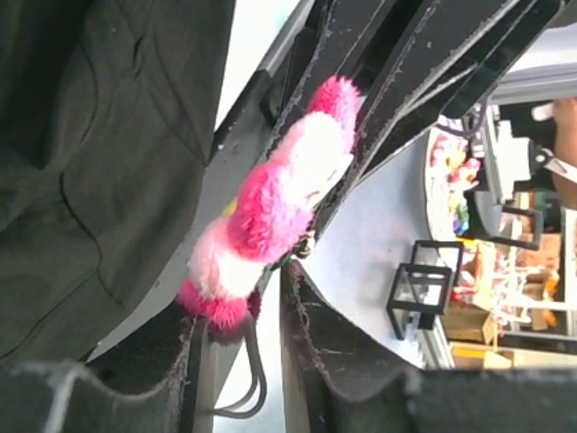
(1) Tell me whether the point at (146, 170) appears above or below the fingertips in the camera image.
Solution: Above.
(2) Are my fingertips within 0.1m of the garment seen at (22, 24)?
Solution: No.
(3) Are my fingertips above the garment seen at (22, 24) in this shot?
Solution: No.
